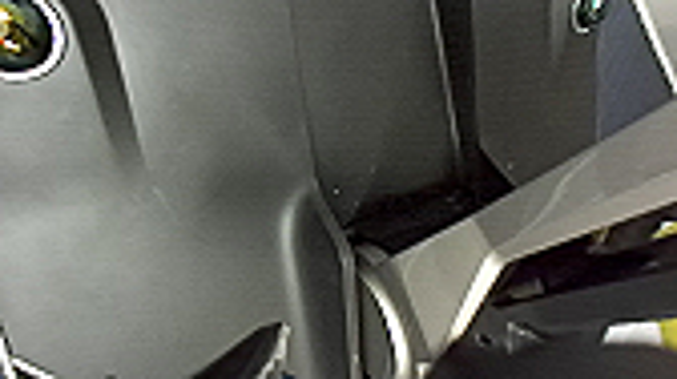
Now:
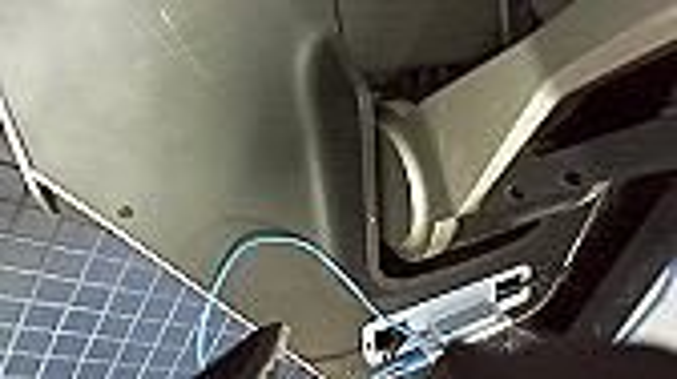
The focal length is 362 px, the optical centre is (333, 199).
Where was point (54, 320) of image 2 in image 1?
out of view
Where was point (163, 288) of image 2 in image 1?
out of view
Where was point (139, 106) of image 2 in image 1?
[128, 278]
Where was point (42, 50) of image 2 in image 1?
[33, 238]
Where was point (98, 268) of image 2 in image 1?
out of view
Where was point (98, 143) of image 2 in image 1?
[84, 318]
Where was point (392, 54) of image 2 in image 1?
[364, 191]
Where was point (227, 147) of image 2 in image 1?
[215, 303]
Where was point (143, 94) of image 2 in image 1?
[133, 266]
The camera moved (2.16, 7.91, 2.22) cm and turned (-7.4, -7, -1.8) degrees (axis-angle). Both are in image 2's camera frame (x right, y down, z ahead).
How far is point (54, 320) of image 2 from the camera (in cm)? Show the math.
Match in image 1: out of view, so can't triangulate
Depth ≈ 59.1 cm
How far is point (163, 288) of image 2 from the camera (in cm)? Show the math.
Match in image 1: out of view, so can't triangulate
Depth ≈ 64.3 cm
